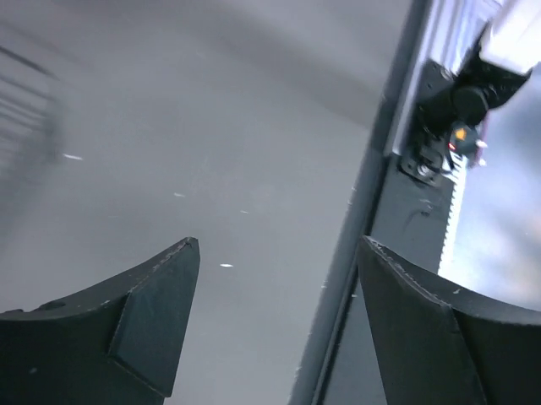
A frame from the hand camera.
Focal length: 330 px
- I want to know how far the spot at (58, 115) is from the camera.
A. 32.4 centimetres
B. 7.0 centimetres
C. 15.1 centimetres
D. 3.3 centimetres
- A. 32.4 centimetres
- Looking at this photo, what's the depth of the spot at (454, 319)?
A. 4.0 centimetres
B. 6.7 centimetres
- B. 6.7 centimetres
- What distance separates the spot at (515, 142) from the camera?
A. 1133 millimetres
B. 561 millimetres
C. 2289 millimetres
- B. 561 millimetres
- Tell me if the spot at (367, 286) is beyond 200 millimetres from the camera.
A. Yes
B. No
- B. No
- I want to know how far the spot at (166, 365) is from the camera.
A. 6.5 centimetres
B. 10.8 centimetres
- B. 10.8 centimetres
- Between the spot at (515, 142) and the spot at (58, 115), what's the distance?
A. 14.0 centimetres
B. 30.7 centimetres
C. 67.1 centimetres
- C. 67.1 centimetres
